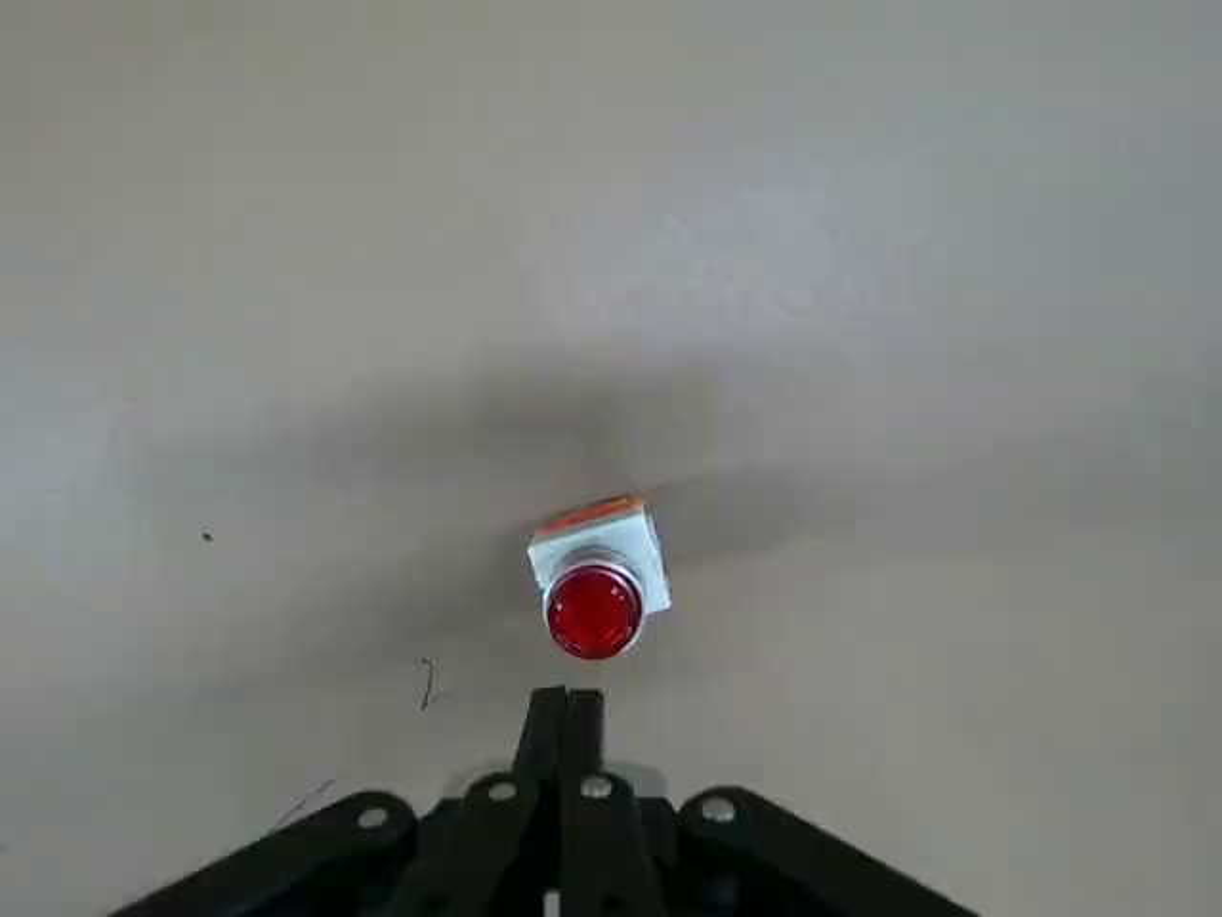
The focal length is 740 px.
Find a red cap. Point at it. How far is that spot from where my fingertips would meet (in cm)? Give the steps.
Where the fingertips would meet: at (573, 721), depth ≈ 15.6 cm
Red cap: at (596, 616), depth ≈ 18.9 cm
Forward = object depth − fingertip depth = 18.9 − 15.6 = 3.3 cm
Right of the fingertips ≈ 0.4 cm
Down from the fingertips ≈ -1.5 cm
Total distance = √(forward² + right² + down²) = √(3.3² + 0.4² + (-1.5)²) = 3.6 cm
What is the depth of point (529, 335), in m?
0.255
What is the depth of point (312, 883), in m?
0.092
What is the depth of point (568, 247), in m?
0.250
